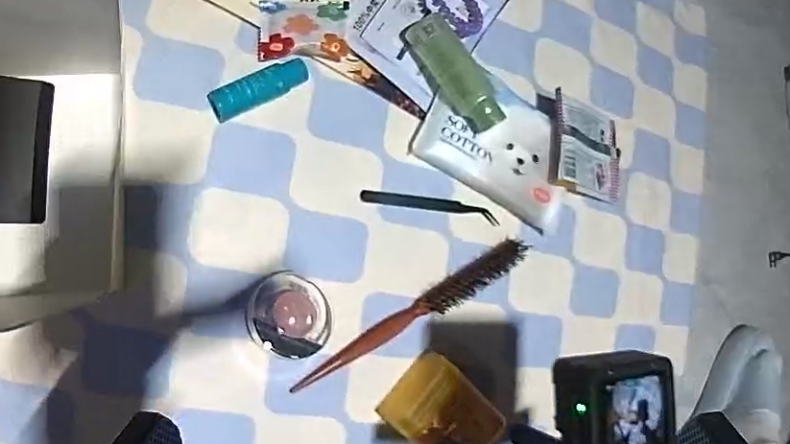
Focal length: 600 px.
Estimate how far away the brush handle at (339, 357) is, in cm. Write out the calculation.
Real size: about 11.3 cm
Edges: (290, 387), (423, 308)
Apparent size = sqrt((423 - 290)^2 + (387 - 308)^2) = 155 px
Depth = focal length * real size / apparent size = 600 * 11.3 / 155 = 43.7 cm
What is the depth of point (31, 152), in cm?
29.2
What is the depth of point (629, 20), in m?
0.55
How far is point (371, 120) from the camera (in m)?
0.43
